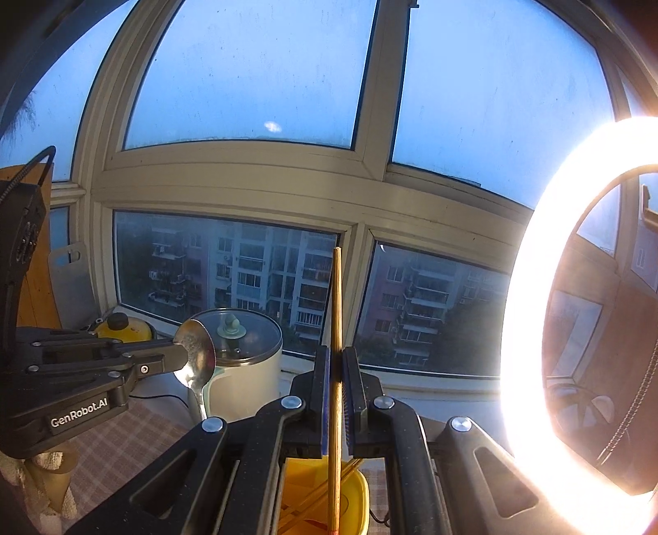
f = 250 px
Can you tell how far the surface at (321, 277) is from the camera?
Answer:
50.7 cm
the depth at the surface at (409, 168)?
Answer:
42.4 cm
depth of the surface at (399, 364)
Answer:
55.5 cm
